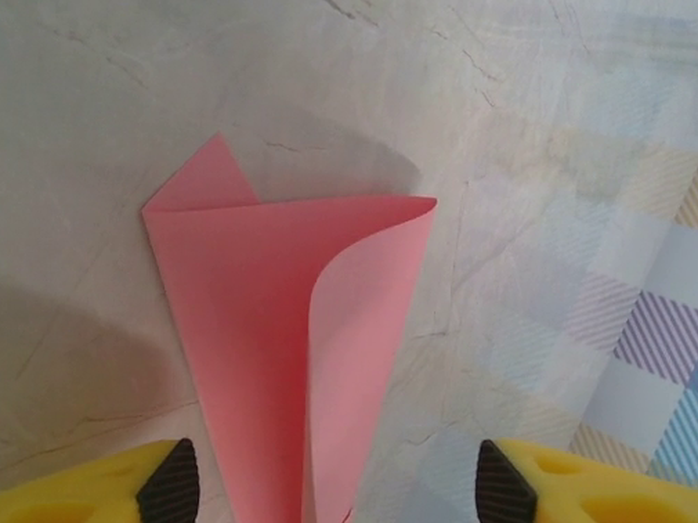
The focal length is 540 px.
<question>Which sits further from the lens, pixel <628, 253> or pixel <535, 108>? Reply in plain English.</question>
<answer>Pixel <628, 253>, it's more distant.</answer>
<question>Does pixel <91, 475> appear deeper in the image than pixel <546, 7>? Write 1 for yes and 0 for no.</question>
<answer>0</answer>
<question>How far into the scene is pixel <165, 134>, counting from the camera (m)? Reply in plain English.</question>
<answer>About 0.081 meters.</answer>
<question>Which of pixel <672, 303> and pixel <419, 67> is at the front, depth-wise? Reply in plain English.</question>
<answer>That would be pixel <419, 67>.</answer>
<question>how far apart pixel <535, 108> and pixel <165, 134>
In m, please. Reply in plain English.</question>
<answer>Straight line: 0.145 meters.</answer>
